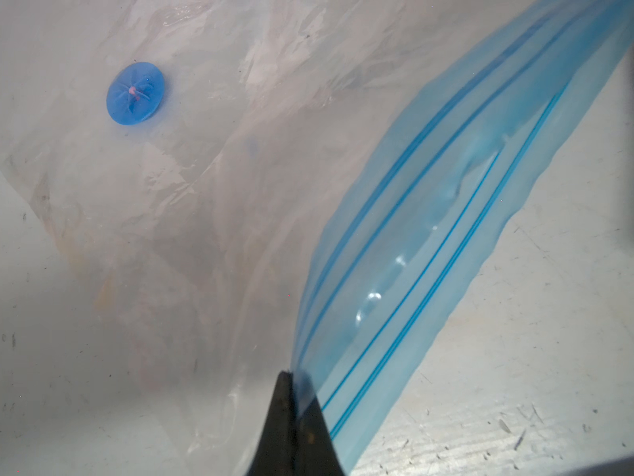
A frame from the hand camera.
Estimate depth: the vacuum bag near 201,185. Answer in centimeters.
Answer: 19.4 centimeters
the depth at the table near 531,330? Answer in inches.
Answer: 6.3 inches
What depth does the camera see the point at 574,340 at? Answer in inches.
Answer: 6.2 inches
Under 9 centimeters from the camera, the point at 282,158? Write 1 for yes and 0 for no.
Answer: 0
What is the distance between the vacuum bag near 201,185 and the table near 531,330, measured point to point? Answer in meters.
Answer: 0.225 meters
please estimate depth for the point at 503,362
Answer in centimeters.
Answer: 16.0 centimeters
